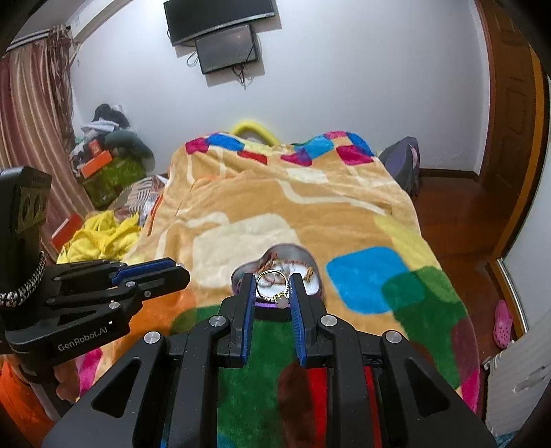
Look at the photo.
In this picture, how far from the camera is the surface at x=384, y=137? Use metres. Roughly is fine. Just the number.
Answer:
1.32
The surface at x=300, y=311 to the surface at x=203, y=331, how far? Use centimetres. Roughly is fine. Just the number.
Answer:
4
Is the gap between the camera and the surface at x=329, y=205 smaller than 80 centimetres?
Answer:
Yes
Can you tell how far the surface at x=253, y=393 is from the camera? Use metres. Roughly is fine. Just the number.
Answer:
0.15
